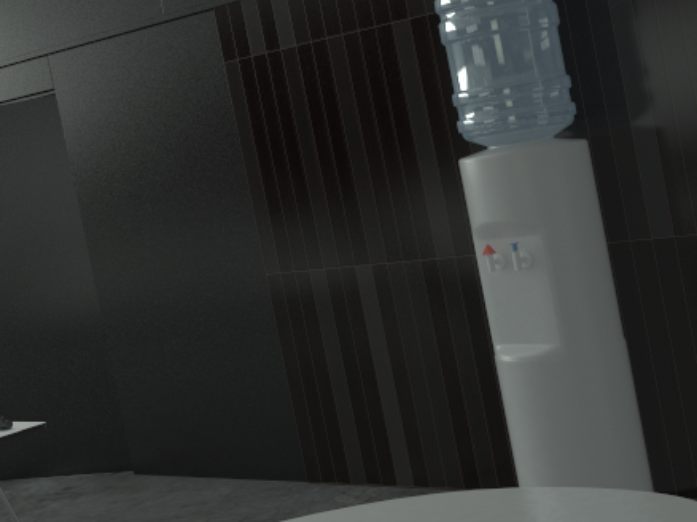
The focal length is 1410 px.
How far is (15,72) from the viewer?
6514mm

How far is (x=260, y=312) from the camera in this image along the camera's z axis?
585 cm

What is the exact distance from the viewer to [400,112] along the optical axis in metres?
5.22

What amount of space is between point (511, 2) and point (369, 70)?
949 mm

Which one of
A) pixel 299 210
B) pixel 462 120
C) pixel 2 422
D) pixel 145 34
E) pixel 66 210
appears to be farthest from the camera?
pixel 66 210

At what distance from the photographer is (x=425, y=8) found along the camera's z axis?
5.08 metres

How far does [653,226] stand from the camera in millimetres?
4709

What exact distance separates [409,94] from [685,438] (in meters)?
1.53

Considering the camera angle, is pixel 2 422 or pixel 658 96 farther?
pixel 658 96

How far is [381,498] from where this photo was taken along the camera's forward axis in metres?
5.44

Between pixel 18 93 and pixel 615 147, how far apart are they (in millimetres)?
3038

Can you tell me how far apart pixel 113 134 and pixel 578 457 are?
2.69 metres

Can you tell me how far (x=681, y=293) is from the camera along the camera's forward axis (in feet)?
15.4

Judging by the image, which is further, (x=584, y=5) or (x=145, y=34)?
(x=145, y=34)

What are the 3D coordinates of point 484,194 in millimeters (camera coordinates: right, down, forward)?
(424, -209, 4506)

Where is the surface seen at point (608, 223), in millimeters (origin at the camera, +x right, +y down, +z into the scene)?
(858, -125, 4801)

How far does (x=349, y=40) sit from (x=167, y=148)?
1.09 metres

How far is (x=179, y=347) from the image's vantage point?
6185 millimetres

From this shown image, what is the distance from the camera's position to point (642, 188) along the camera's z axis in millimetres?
4709

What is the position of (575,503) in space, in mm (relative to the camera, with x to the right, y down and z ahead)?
(341, 368, 2189)

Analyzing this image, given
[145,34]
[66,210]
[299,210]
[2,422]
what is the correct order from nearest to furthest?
[2,422] → [299,210] → [145,34] → [66,210]

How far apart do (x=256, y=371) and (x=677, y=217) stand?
6.59ft
